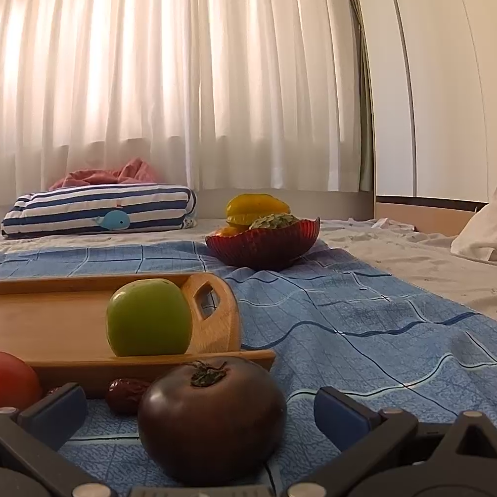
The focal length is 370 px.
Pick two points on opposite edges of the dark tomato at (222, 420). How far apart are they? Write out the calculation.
Real size: about 6.0 cm
Edge pixels: (138, 427), (285, 416)
Size in pixels = sqrt((285 - 138)^2 + (427 - 416)^2) = 147 px
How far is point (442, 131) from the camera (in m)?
1.002
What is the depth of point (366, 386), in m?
0.208
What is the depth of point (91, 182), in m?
1.450
